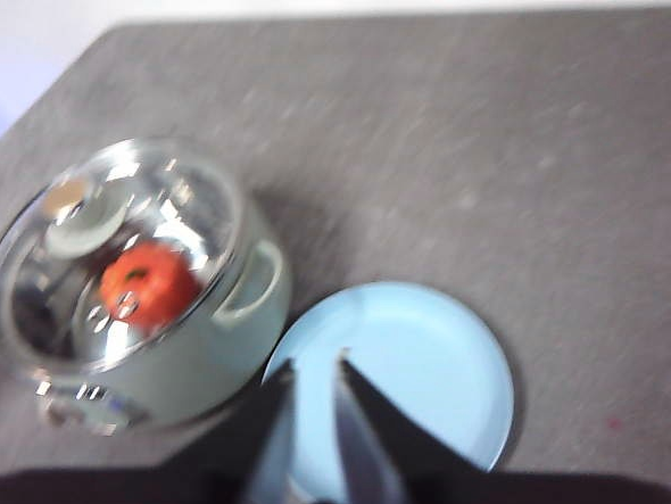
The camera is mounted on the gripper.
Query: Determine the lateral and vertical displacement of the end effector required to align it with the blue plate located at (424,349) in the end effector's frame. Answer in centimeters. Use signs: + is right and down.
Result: (9.3, 14.9)
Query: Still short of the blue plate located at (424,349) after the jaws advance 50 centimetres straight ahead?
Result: Nope.
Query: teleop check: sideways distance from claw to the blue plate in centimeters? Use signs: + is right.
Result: 9.3
